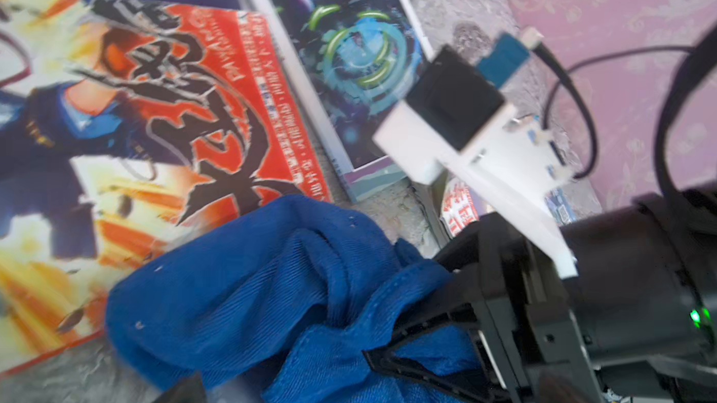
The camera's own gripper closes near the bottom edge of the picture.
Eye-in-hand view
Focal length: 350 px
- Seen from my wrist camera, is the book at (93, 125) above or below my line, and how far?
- Up 4.3 cm
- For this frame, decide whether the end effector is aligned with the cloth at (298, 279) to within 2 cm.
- No
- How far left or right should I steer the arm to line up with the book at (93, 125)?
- Left 12.8 cm
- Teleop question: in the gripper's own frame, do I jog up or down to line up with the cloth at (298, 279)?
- Down
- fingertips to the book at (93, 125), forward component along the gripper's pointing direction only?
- 9.3 cm
